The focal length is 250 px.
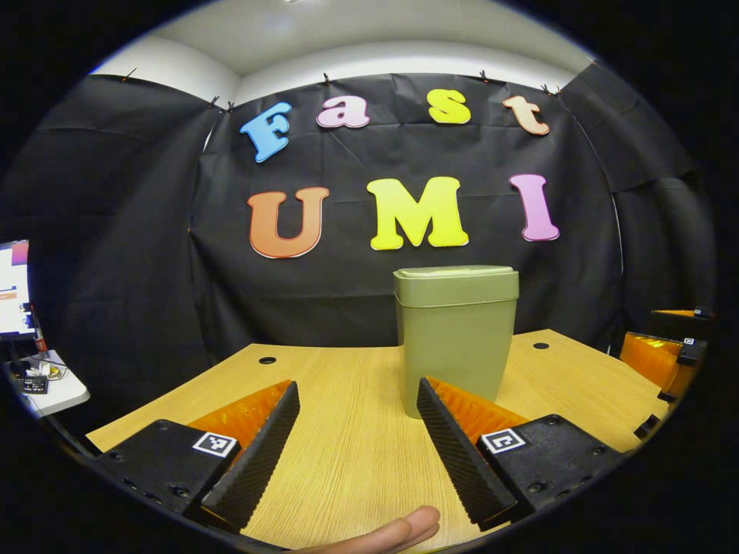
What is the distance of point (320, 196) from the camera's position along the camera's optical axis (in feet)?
2.535

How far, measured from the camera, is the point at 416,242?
0.783 meters

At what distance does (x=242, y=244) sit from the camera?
73.4cm

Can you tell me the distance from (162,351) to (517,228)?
4.167 feet

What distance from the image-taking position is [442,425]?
0.312ft

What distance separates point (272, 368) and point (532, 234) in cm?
91.7

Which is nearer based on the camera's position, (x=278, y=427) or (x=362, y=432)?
(x=278, y=427)

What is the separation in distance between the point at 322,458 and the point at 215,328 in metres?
0.687

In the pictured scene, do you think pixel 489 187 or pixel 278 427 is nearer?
pixel 278 427

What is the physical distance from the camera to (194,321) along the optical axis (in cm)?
69.0

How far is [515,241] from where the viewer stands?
2.350 ft

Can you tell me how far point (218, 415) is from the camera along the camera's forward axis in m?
0.083

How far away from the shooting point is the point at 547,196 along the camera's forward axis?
68.4 centimetres

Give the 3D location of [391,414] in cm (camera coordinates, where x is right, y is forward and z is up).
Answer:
(3.9, 35.2, -26.0)

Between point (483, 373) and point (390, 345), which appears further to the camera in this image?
point (390, 345)

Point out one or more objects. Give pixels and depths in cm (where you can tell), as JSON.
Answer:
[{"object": "light wooden desktop", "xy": [348, 461], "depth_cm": 23.5}, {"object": "flat lid", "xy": [458, 288], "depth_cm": 30.2}, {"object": "small white side table", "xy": [51, 388]}, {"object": "lit monitor", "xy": [10, 288]}]

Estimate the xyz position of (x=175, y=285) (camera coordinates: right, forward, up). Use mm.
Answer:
(-649, 638, -28)

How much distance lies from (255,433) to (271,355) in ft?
2.067
